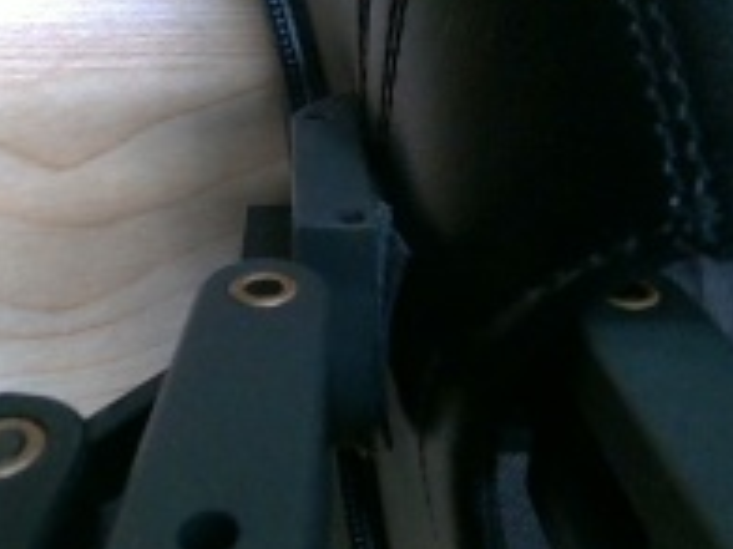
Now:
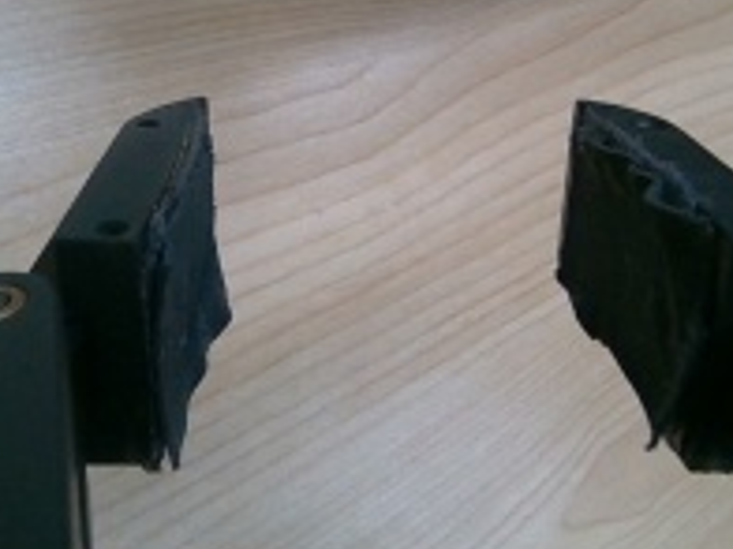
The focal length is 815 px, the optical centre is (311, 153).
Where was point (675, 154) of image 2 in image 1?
on the gripper
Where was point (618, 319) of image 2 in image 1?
on the gripper
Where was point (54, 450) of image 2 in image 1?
on the gripper
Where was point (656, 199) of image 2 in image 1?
on the gripper
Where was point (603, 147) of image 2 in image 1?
on the gripper
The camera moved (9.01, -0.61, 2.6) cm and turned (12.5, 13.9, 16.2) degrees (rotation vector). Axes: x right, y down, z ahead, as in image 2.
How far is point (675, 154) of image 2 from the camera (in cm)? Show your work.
Same point in image 1: it moves with the camera, so can't triangulate
Depth ≈ 8.8 cm
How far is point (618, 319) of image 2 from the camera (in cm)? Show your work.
Same point in image 1: it moves with the camera, so can't triangulate
Depth ≈ 9.2 cm
